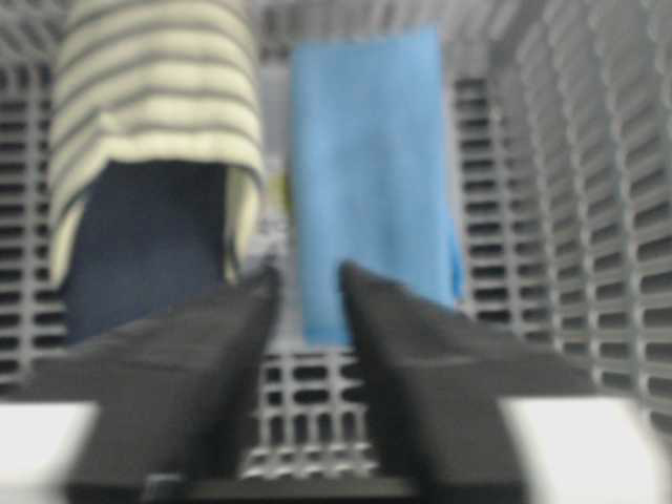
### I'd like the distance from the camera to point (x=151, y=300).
Around 34.1 centimetres.

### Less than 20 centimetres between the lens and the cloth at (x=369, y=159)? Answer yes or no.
No.

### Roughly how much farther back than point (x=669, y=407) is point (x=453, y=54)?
Around 13.0 centimetres deeper.

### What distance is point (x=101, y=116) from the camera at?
Close to 32.7 centimetres.

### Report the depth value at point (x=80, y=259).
Maybe 34.8 centimetres.

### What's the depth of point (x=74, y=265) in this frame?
Its depth is about 34.8 centimetres.

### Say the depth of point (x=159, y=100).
Looks like 32.6 centimetres.

